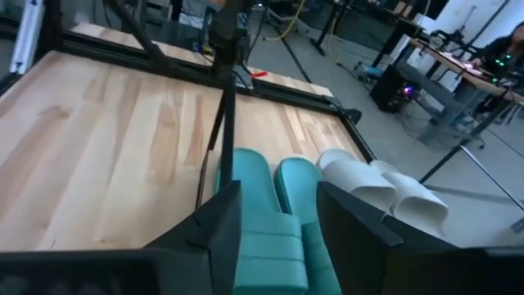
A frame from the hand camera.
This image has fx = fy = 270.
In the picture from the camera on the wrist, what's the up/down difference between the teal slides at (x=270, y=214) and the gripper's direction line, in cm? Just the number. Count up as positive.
-11.2

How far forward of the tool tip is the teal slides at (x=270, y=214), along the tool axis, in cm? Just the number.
14.3

